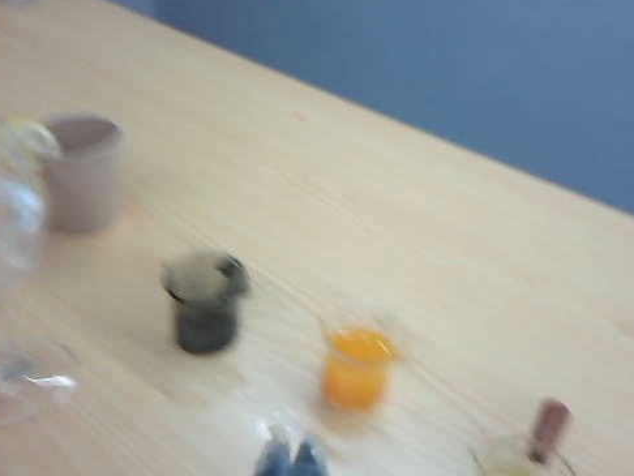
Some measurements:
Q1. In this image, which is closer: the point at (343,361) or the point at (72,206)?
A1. point at (343,361)

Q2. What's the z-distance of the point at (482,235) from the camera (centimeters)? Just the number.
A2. 61.6

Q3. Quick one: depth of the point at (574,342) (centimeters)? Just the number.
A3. 50.7

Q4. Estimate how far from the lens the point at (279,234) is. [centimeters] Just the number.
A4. 58.9

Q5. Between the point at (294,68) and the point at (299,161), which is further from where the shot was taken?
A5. point at (294,68)

